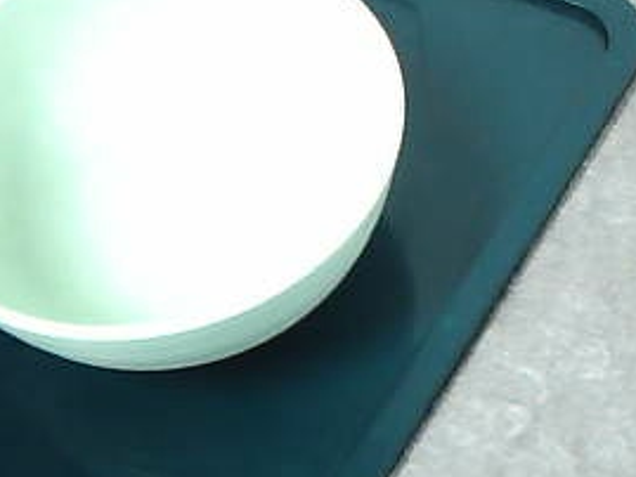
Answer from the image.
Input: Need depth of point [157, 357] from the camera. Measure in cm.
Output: It's 25.4cm away.
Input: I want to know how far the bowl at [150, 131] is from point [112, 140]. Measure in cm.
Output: Looks like 1.2cm.
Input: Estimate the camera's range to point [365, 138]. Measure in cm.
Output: I'd estimate 29.1cm.
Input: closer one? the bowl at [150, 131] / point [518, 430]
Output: Point [518, 430] is nearer the lens.
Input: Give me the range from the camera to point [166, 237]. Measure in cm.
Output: Roughly 32.3cm from the viewpoint.
